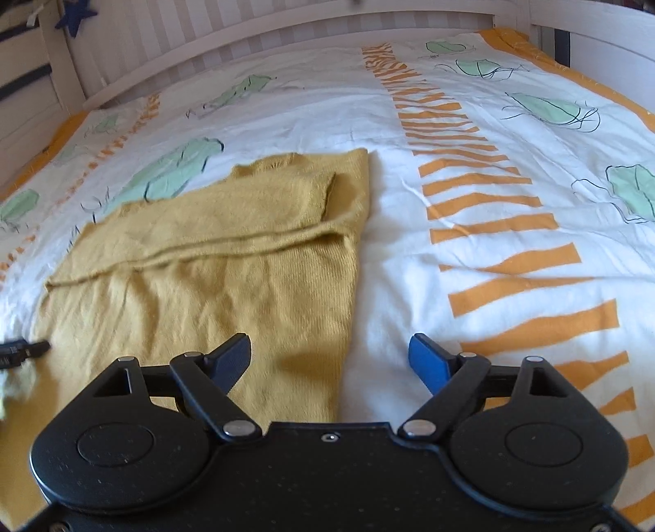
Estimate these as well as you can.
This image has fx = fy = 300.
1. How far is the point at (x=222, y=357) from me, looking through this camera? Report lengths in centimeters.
10.6 centimeters
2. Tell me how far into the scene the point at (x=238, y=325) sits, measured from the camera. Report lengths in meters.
0.173 meters
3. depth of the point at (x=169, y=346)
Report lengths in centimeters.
17.1 centimeters
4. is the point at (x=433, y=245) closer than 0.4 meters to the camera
Yep
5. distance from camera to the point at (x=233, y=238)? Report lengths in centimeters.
23.4 centimeters
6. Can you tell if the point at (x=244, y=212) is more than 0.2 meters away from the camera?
Yep
